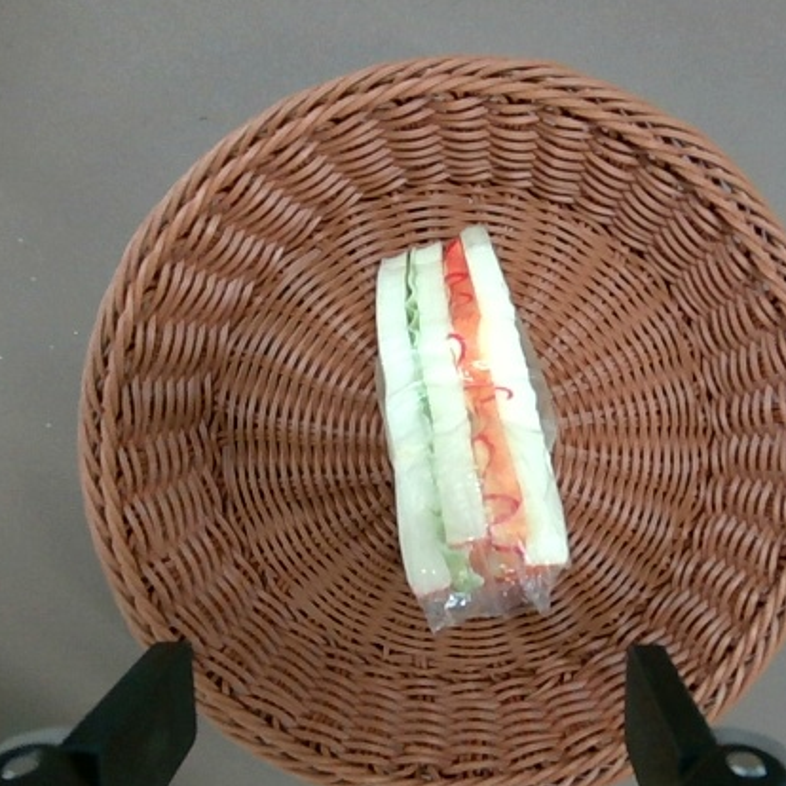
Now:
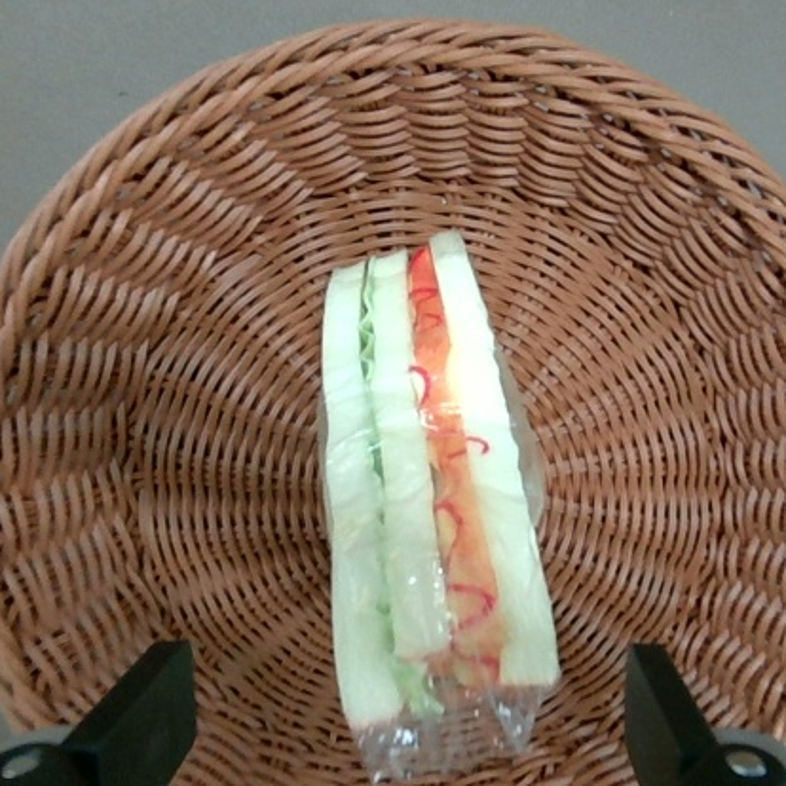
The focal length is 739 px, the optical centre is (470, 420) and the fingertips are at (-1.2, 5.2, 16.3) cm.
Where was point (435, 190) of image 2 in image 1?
[463, 192]
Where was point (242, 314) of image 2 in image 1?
[305, 298]
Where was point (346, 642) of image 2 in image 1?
[409, 535]
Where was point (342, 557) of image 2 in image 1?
[403, 475]
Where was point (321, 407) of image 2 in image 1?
[379, 368]
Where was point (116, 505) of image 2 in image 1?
[205, 459]
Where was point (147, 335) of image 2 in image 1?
[228, 317]
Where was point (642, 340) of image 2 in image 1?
[638, 313]
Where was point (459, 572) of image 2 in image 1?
[493, 484]
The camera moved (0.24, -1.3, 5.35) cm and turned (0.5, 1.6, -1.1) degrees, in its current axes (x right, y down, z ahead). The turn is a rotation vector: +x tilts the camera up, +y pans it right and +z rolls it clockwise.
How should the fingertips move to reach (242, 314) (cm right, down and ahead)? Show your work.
Match in image 1: (305, 298)
Lens distortion: small
With the camera's turn undone = (305, 298) rotated by (-0.5, -1.6, 1.1) degrees = (286, 300)
Disparity in x = 286 − 242 = 44 px
Pixels from centre = 286 − 470 = -184 px
Depth = (focal length × move right − pixels from centre × move ahead) / disparity = (739 × 0.24 − (-184) × 5.35) / 44 = (177.36 − (-984.4)) / 44 = 1161.76 / 44 = 26.4 cm
Right of the camera = (x − centre x) × depth / focal length = (242 − 470) × 26.4 / 739 = -8.1 cm
Down from the camera = (y − centre y) × depth / focal length = (314 − 420) × 26.4 / 739 = -3.8 cm
From the fingertips = (right, down, depth) − fingertips = (-8.1, -3.8, 26.4) − (-1.2, 5.2, 16.3) = (-6.9, -9.0, 10.1) cm
Would closing now pinch that exact spot? no
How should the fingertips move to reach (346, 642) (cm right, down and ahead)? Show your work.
Match in image 1: (409, 535)
Lens distortion: small
With the camera's turn undone = (409, 535) rotated by (-0.5, -1.6, 1.1) degrees = (386, 541)
Disparity in y = 541 − 642 = -101 px
Pixels from centre = 541 − 420 = 121 px
Depth = (focal length × move down − pixels from centre × move ahead) / disparity = (739 × (-1.3) − 121 × 5.35) / (-101) = (-960.7 − 647.35) / (-101) = -1608.05 / (-101) = 15.9 cm
Right of the camera = (x − centre x) × depth / focal length = (346 − 470) × 15.9 / 739 = -2.7 cm
Down from the camera = (y − centre y) × depth / focal length = (642 − 420) × 15.9 / 739 = 4.8 cm
From the fingertips = (right, down, depth) − fingertips = (-2.7, 4.8, 15.9) − (-1.2, 5.2, 16.3) = (-1.5, -0.4, -0.4) cm
Would closing now pinch that exact spot? yes
